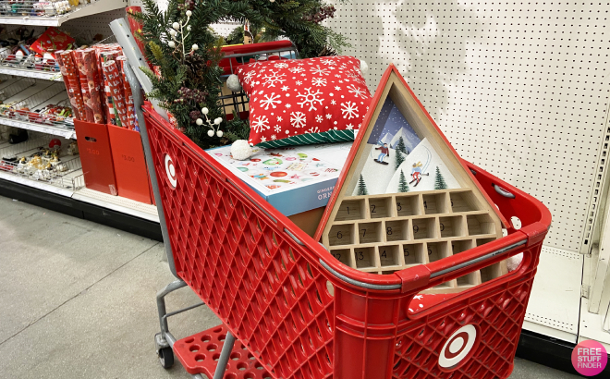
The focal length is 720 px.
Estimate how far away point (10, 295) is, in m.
2.995
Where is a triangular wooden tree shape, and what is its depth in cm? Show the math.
Location: (406, 195)
Edges: (380, 82), (441, 291)
Apparent span = sqrt((441 - 380)**2 + (291 - 82)**2) = 218 px
True span ~ 46.9 cm
Depth = focal length * true span / apparent span = 720 * 46.9 / 218 = 154.9 cm
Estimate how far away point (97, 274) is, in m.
3.134
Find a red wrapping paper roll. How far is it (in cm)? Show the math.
Location: (93, 85)
Edges: (87, 49), (101, 123)
Apparent span = sqrt((101 - 87)**2 + (123 - 49)**2) = 75 px
True span ~ 34.3 cm
Depth = focal length * true span / apparent span = 720 * 34.3 / 75 = 329.3 cm
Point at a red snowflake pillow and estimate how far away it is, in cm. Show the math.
Location: (304, 100)
Edges: (250, 103), (370, 95)
Apparent span = sqrt((370 - 250)**2 + (103 - 95)**2) = 120 px
True span ~ 31.1 cm
Depth = focal length * true span / apparent span = 720 * 31.1 / 120 = 186.6 cm
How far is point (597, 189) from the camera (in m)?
2.582
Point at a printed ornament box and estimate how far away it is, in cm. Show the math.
Location: (290, 174)
Edges: (207, 152), (338, 176)
Apparent span = sqrt((338 - 207)**2 + (176 - 152)**2) = 133 px
True span ~ 31.5 cm
Depth = focal length * true span / apparent span = 720 * 31.5 / 133 = 170.5 cm
